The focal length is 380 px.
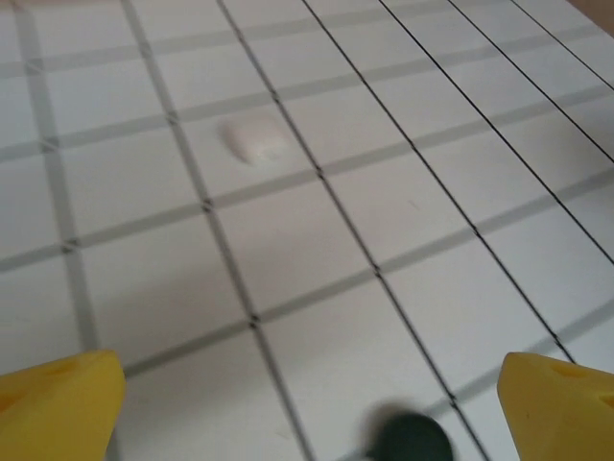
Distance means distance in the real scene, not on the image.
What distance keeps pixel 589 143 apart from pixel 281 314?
37.5 centimetres

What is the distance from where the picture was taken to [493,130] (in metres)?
0.387

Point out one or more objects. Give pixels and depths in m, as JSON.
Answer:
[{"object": "white earbud", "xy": [254, 139], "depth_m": 0.331}]

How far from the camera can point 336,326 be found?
26.3 centimetres

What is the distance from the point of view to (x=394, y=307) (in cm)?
27.6

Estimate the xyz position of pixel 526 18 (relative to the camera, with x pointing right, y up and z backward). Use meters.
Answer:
(0.301, 0.291, -0.511)

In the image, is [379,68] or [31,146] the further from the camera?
[379,68]

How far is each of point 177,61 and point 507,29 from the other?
16.50 inches

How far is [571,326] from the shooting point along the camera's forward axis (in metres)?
0.286

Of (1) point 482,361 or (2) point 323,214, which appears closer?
(1) point 482,361

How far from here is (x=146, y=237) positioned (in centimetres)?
27.8

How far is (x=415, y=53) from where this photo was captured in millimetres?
438

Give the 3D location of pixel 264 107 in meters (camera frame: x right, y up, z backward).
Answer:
(-0.039, 0.120, -0.362)

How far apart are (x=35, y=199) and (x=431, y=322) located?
0.308 metres

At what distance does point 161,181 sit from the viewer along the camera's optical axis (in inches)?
11.99

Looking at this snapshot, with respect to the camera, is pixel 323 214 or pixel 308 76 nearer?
pixel 323 214

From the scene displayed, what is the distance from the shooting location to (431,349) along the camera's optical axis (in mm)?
264

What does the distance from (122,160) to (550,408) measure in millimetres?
321
